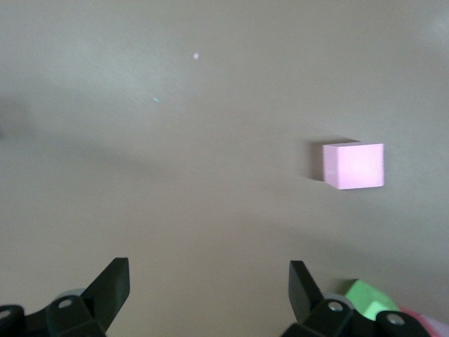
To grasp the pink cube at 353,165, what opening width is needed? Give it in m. Approximately 0.082 metres.
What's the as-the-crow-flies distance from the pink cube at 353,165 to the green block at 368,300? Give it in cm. Approximately 21.6 centimetres.
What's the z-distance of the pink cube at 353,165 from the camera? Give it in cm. Approximately 37.2 centimetres.
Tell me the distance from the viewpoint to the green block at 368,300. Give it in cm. Approximately 41.5 centimetres.
